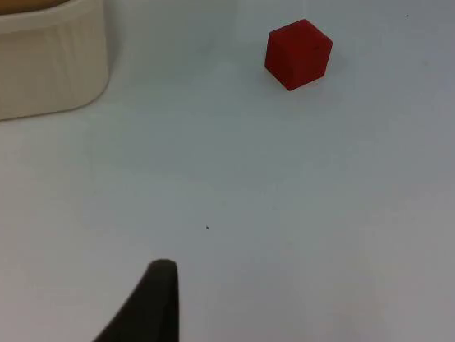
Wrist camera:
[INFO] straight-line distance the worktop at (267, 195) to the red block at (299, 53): 16.4 cm.
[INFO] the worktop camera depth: 47.4 cm.
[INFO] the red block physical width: 7.9 cm.
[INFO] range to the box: 47.1 cm.
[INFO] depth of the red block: 53.5 cm.
